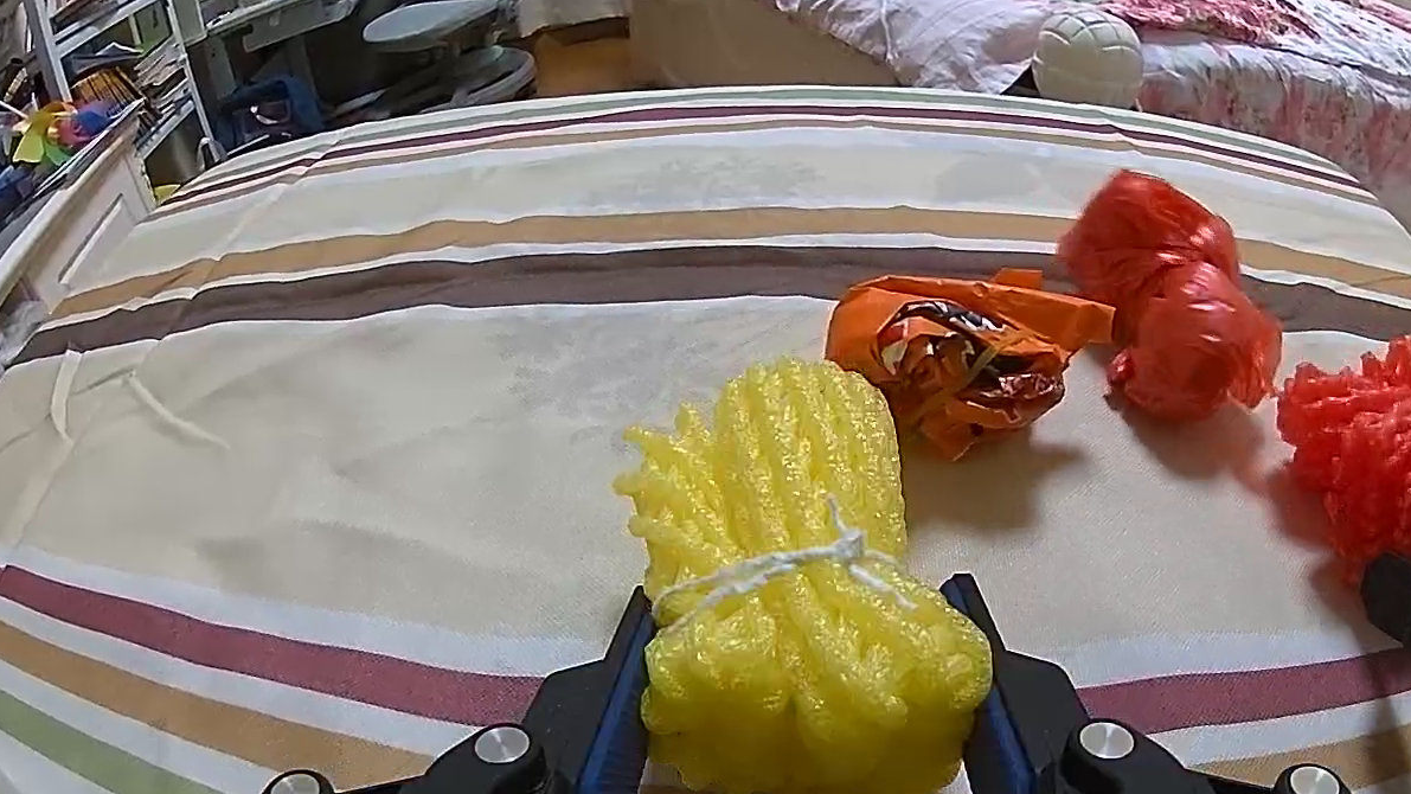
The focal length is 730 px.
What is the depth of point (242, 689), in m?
0.12
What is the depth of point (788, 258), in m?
0.23
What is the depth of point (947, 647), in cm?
9.0
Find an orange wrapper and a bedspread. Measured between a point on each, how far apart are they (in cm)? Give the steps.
Orange wrapper: pixel (966, 363), depth ≈ 14.9 cm
Bedspread: pixel (281, 503), depth ≈ 15.9 cm
Gap in the image plane ≈ 17.8 cm
Depth gap = 15.9 − 14.9 = 1.0 cm
Distance = √(gap in the image plane² + depth gap²) = √(17.8² + 1.0²) = 17.8 cm
